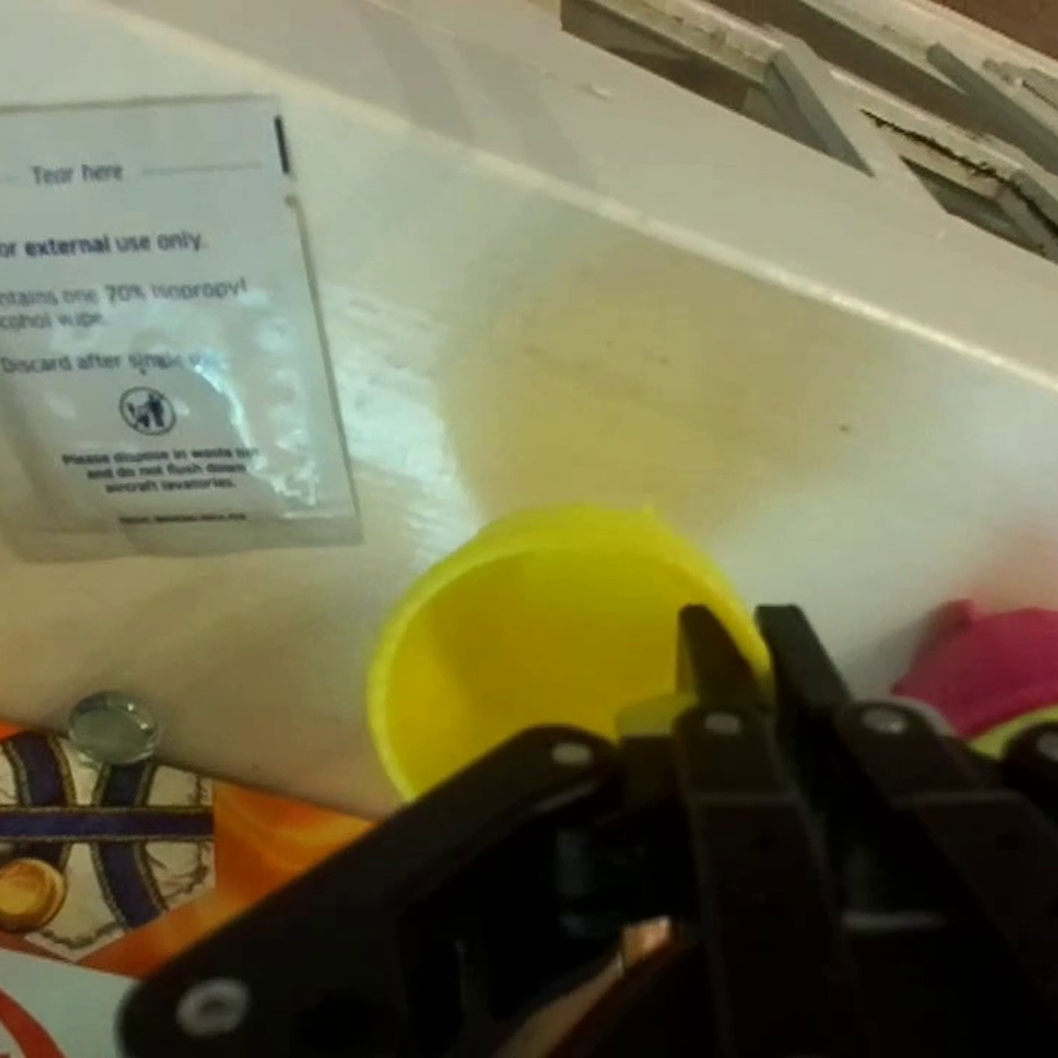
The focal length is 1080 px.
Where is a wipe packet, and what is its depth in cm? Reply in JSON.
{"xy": [108, 322], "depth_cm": 16.8}
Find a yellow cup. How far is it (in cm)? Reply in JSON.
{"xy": [519, 632], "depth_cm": 18.7}
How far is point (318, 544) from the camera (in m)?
0.197
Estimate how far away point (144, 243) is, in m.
0.161
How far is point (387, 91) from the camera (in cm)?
15.8
